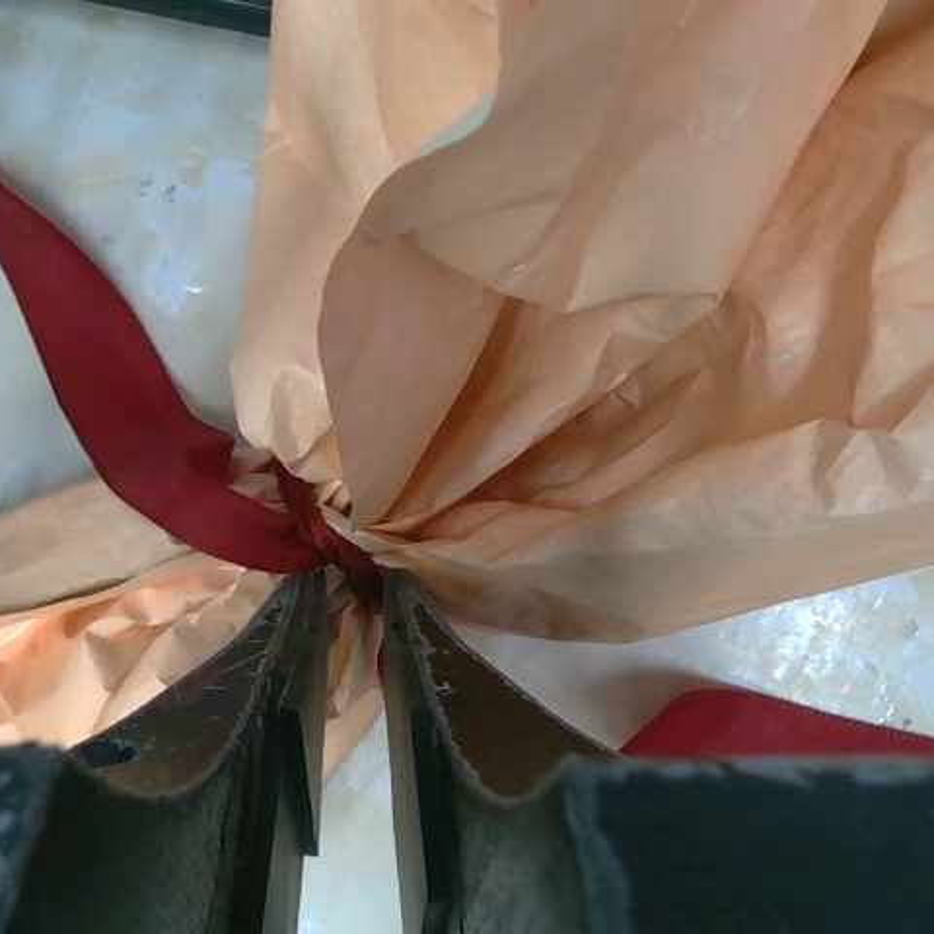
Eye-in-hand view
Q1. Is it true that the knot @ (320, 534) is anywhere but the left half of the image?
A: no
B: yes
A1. A: no

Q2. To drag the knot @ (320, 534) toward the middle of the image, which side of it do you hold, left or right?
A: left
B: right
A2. B: right

